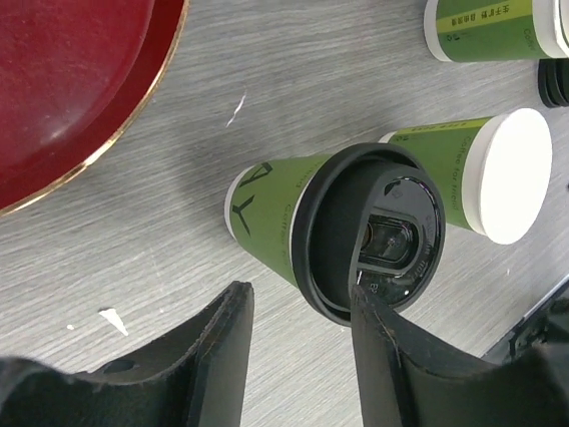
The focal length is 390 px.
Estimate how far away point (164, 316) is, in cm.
24.7
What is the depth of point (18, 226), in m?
0.193
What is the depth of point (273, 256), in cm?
19.4
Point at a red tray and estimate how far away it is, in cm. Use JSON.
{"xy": [75, 65], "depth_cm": 19.0}
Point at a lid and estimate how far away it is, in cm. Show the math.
Position in the image: (516, 169)
Opposite edges: (507, 243), (524, 108)
Size in the image = sqrt((524 - 507)^2 + (243 - 108)^2) = 136 px
Actual size ≈ 8.7 cm
Depth = focal length * actual size / size in the image = 390 * 8.7 / 136 = 24.9 cm
